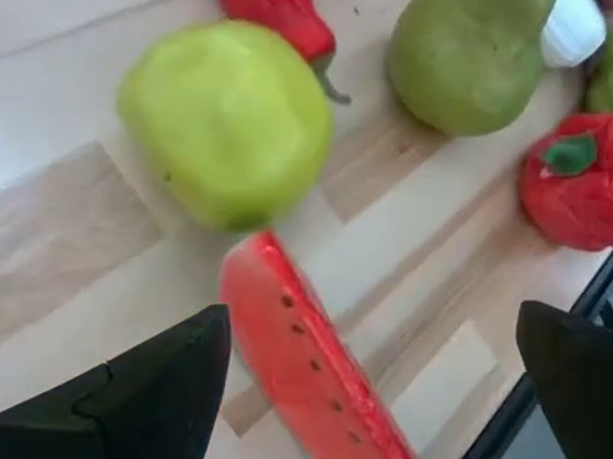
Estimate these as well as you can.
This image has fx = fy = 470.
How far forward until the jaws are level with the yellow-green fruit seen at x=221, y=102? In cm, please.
approximately 5.6 cm
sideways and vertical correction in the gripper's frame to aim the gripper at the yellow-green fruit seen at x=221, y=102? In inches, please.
1.8 in left, 1.8 in up
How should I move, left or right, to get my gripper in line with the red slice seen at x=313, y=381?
left
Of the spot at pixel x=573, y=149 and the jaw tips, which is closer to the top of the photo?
the spot at pixel x=573, y=149
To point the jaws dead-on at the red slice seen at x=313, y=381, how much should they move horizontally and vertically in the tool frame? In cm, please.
1.7 cm left, 4.8 cm down
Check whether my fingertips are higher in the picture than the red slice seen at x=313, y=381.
yes
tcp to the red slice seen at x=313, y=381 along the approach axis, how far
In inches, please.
approximately 1.7 in
